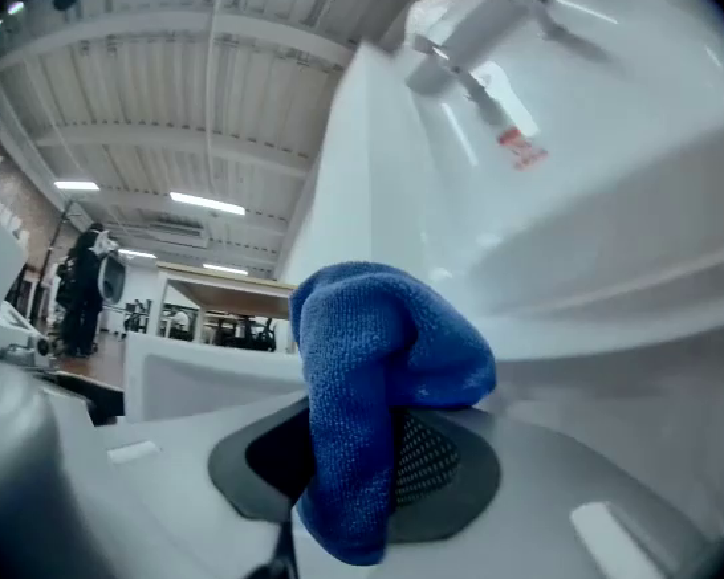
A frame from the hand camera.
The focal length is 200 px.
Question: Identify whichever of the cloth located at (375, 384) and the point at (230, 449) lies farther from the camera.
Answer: cloth located at (375, 384)

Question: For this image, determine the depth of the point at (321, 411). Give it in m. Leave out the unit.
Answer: 0.07

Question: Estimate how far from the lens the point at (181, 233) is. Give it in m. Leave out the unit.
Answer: 3.34

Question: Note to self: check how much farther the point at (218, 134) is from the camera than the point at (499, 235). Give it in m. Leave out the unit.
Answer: 1.84

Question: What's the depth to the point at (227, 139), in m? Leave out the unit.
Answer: 2.04

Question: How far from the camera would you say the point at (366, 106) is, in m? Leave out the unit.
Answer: 0.51

